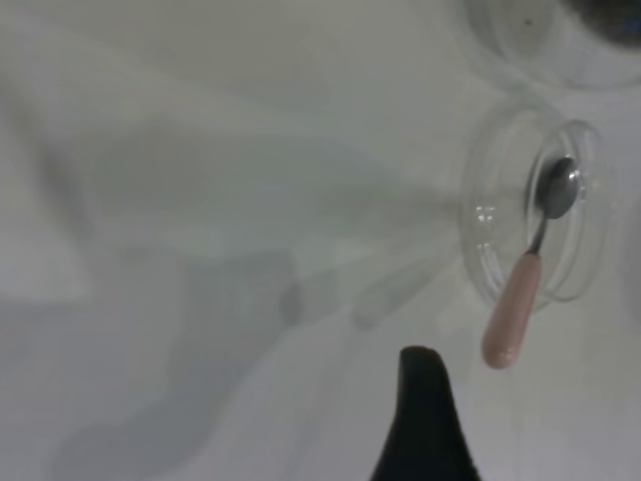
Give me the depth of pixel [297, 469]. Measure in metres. It's 0.204 m away.
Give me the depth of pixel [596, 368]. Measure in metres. It's 0.354 m away.
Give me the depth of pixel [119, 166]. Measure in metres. It's 0.154 m away.
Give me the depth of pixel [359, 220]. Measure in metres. It's 0.213 m away.
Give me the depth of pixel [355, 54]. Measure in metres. It's 0.206 m away.
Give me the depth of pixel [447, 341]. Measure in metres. It's 0.255 m away.
